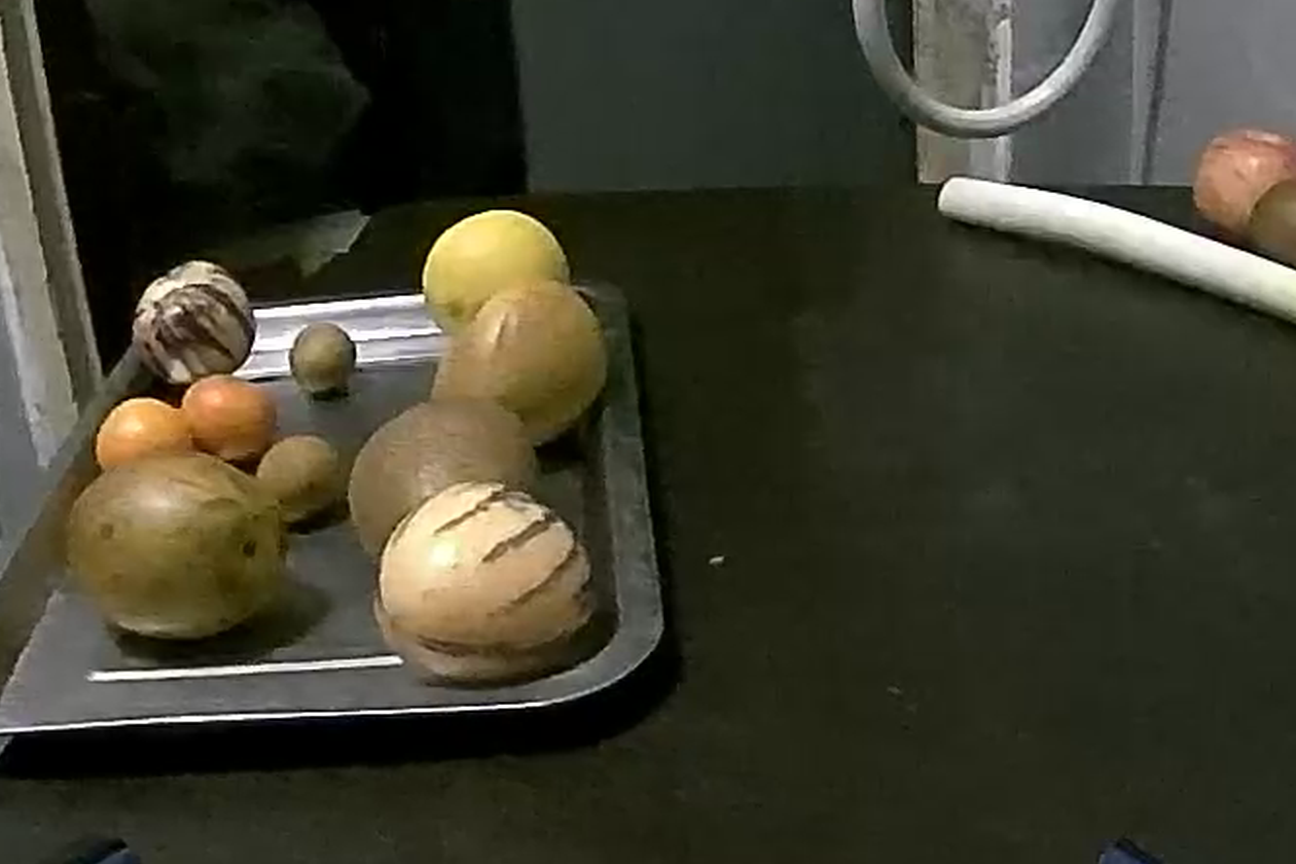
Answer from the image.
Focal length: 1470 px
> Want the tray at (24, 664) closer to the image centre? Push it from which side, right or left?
left
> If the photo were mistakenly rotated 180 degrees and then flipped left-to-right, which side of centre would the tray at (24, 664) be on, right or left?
left
